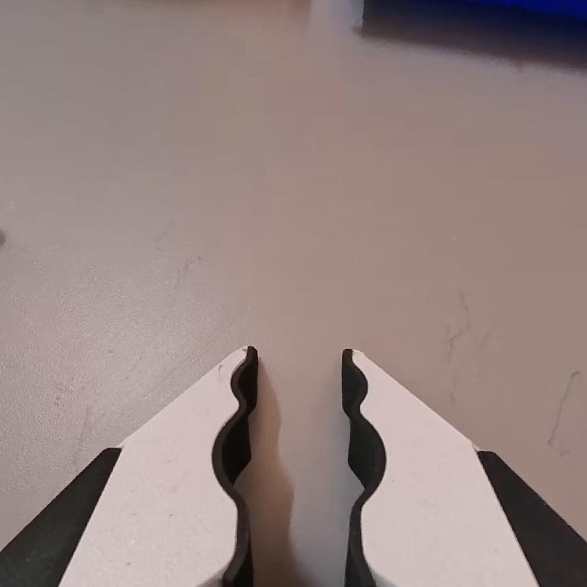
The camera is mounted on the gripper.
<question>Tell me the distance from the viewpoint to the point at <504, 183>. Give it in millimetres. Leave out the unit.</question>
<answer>194</answer>
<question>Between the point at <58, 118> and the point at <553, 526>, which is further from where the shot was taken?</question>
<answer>point at <58, 118></answer>
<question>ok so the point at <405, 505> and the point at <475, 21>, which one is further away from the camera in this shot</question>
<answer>point at <475, 21></answer>
